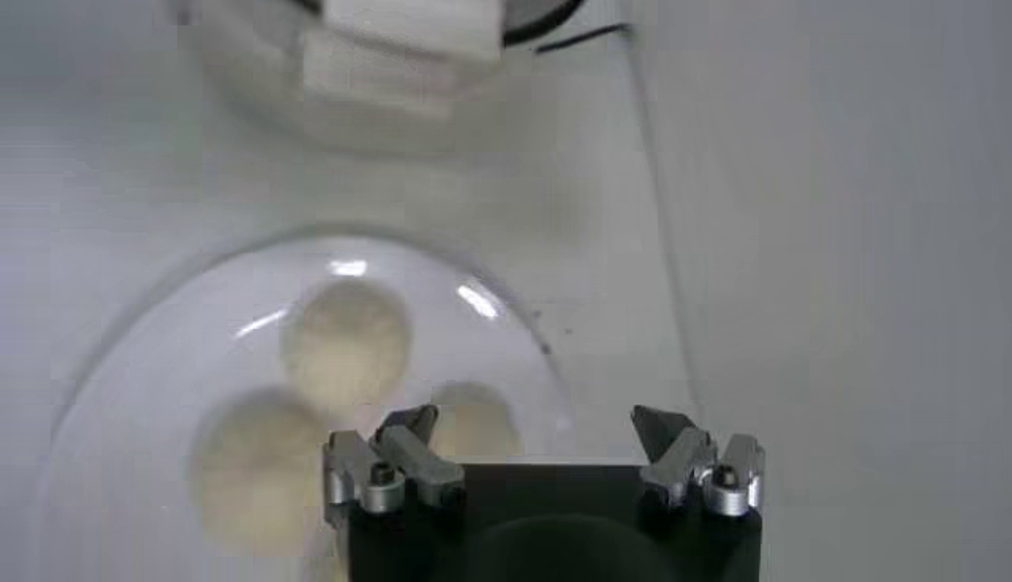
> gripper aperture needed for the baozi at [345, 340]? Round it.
9 cm.
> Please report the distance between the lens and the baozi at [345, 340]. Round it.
35 cm.
